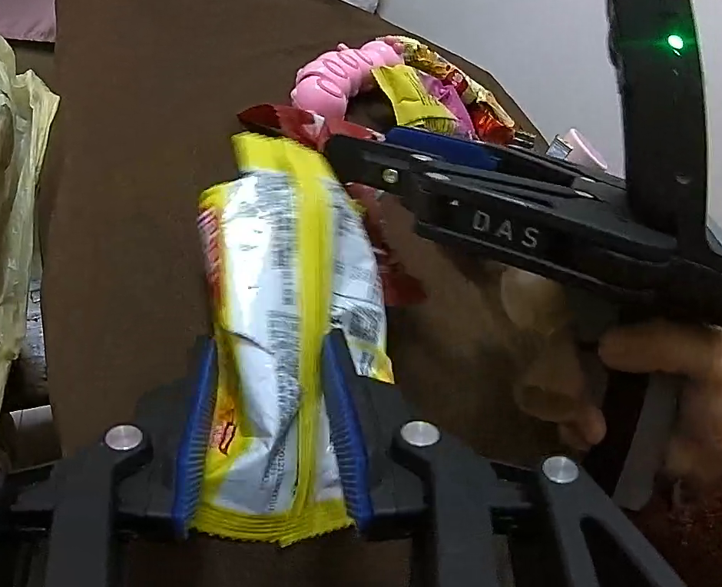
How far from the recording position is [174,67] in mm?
208

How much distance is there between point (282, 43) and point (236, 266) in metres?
0.241

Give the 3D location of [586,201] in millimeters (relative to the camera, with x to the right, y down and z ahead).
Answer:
(78, -28, 147)

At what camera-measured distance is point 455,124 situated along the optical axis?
0.328m

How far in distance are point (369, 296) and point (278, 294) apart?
31 millimetres

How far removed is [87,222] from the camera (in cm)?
13.8

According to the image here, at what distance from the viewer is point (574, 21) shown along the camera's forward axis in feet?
3.048

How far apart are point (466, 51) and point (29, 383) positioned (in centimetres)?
144.8

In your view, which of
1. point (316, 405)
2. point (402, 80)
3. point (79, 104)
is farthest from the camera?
point (402, 80)

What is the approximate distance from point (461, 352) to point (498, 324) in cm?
4.3

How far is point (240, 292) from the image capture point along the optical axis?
0.379 feet

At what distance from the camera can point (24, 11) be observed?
36.6cm

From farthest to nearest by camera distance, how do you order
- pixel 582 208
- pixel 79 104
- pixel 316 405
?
pixel 79 104 > pixel 582 208 > pixel 316 405

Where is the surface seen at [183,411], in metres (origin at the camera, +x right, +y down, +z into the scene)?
(-0.033, 0.024, 0.086)

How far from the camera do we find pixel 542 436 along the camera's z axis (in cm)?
22.1

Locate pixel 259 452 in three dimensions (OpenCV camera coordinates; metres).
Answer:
(-0.022, 0.037, 0.103)

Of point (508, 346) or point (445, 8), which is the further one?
point (445, 8)

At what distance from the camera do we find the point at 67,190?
0.469ft

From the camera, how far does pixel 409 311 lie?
208mm

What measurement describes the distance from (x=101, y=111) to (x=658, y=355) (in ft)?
0.777

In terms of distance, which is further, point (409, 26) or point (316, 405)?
point (409, 26)

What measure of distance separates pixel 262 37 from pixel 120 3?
0.100 meters

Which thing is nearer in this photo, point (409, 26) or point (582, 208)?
point (582, 208)
